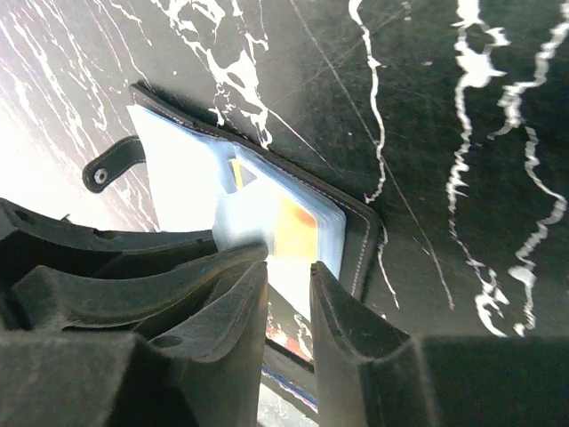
Seen from the camera, the spot at 196,126 lies at a depth of 0.194 metres.
With the spot at 420,103 set to zero depth, the spot at 134,294 sits at 0.028 metres.
The distance between the lens and the spot at 116,274 is 0.160 metres.
In camera coordinates, the spot at 343,254 has a depth of 0.180 metres.
The range from the camera to the spot at 34,75 is 0.324 metres.
The spot at 254,139 appears at a camera distance of 0.174 metres.
